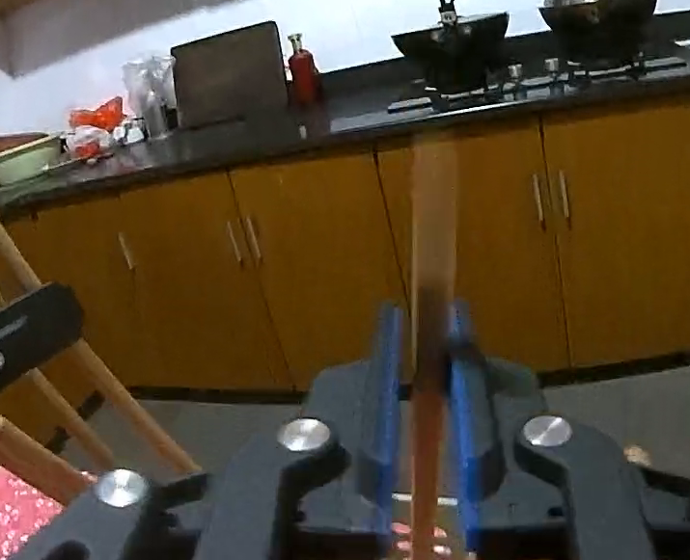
Guess how far the spot at pixel (x=135, y=373) is from the lens. Tell me briefly.

Somewhere near 1.9 m.

At what distance from the camera does the spot at pixel (x=231, y=90) appear? Tell me briefly.

Approximately 1.9 m.

Between the spot at pixel (x=260, y=80) and the spot at pixel (x=416, y=87), what's closest to the camera? Tell me briefly.

Should be the spot at pixel (x=416, y=87).

please estimate depth for the spot at pixel (x=302, y=384)
Tell me briefly.

Roughly 1.7 m.

If I'm looking through this camera, how far away is the spot at pixel (x=360, y=129)? Tell me briefly.

Looks like 1.3 m.

Not the pixel distance, the real one: how far is the spot at pixel (x=260, y=80) from the spot at pixel (x=302, y=384)? Tell me briefly.

Looks like 1.0 m.

